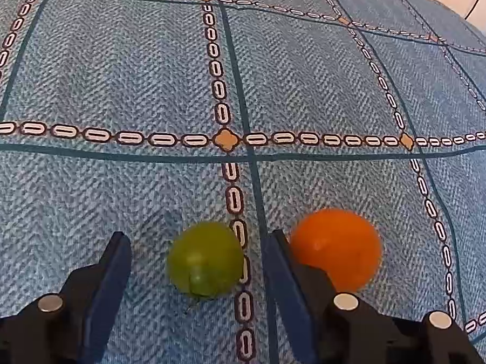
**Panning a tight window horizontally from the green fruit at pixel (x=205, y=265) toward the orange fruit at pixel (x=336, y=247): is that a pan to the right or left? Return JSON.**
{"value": "right"}

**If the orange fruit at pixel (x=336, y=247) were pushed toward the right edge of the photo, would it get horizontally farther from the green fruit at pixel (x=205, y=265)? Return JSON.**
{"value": "yes"}

